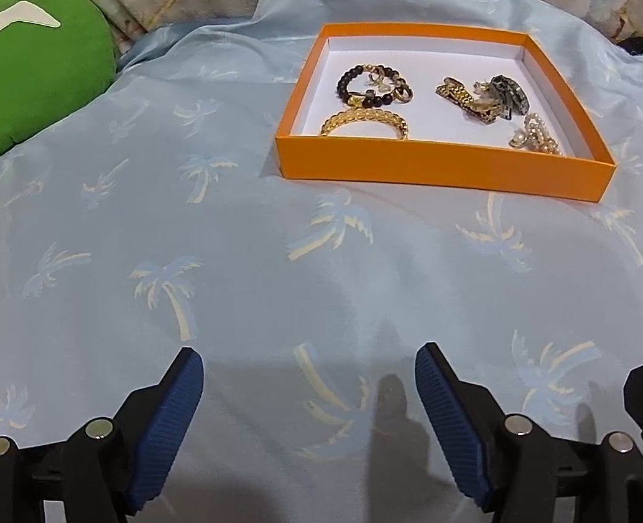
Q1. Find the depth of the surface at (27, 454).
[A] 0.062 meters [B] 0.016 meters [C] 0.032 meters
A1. A

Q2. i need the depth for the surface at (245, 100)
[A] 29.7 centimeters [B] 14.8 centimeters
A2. A

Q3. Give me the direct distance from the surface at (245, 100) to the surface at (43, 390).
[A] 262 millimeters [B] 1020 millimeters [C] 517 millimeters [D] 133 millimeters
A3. A

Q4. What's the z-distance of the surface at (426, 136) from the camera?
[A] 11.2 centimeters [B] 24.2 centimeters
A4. B

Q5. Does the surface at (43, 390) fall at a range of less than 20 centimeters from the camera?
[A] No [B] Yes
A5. B

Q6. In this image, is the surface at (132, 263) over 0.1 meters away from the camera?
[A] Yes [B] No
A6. A

